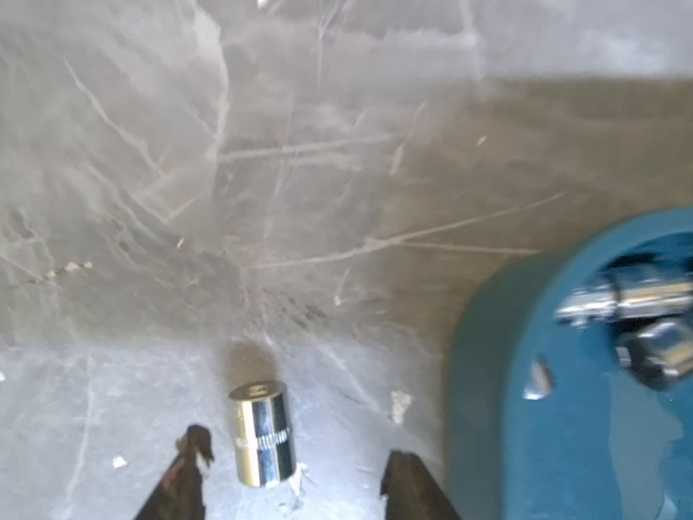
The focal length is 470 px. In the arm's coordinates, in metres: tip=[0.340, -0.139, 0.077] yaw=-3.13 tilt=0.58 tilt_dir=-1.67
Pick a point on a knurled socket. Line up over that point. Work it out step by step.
Knurled socket: at (265, 452)
Where the gripper would land: (277, 405)
Gap right in the image ≈ -0.003 m
Gap up in the image ≈ -0.013 m
Image right, in the arm's axes = (cos(yaw), sin(yaw)) = (cos(-3.13), sin(-3.13)) = (-1.000, -0.012)
Image up, in the arm's axes = (-sin(yaw), cos(yaw)) = (0.012, -1.000)
Move = gap right × image right + gap up × image up = -0.003 × (-1.000, -0.012) + (-0.013) × (0.012, -1.000) = (0.003, 0.013) m
Goal = tip + move = (0.340, -0.139) + (0.003, 0.013) = (0.343, -0.126) m
Length of the move = √(0.003² + 0.013²) = 0.013 m
Already lined up (within 0.02 m)? 0.013 < 0.02, so yes
